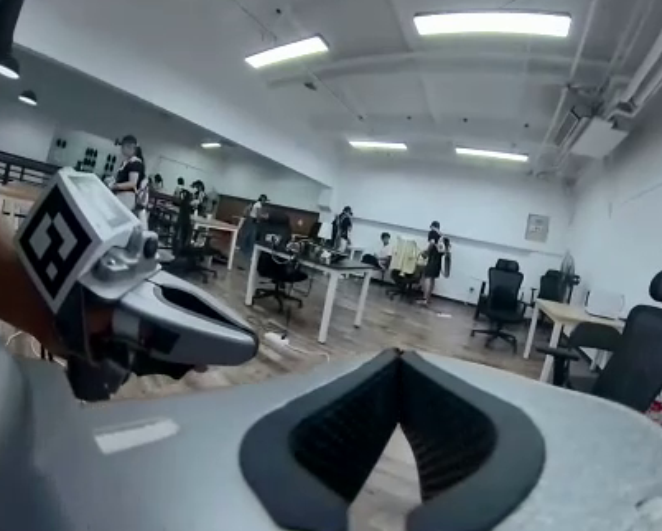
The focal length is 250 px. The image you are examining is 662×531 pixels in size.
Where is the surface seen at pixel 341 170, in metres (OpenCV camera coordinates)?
(0.210, -2.439, 6.187)

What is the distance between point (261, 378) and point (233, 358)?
1.714 m

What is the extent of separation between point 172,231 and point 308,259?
3510mm

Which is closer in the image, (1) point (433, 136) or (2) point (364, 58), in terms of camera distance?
(2) point (364, 58)

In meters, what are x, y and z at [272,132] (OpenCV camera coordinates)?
(-1.233, -2.512, 4.520)

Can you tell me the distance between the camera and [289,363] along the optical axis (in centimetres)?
195.7

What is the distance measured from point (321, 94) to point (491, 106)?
116.64 inches

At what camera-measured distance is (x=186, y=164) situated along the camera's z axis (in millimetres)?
5975

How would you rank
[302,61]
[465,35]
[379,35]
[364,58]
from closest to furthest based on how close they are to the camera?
[465,35], [379,35], [364,58], [302,61]

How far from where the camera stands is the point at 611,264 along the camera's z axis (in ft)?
5.771

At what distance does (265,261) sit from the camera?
2.984 m

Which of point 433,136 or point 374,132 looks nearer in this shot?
point 433,136

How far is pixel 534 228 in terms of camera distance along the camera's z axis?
3.744 metres

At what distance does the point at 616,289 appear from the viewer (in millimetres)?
1596

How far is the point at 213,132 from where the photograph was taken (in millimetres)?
3694

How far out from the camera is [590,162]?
2.437 meters

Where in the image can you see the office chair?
(639, 352)

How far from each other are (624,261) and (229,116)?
595.4cm
